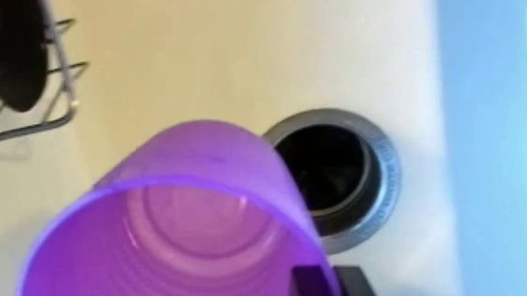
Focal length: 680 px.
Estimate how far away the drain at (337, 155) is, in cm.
51.7
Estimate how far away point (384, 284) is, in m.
0.525
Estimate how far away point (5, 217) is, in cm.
39.0
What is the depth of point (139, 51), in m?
0.459
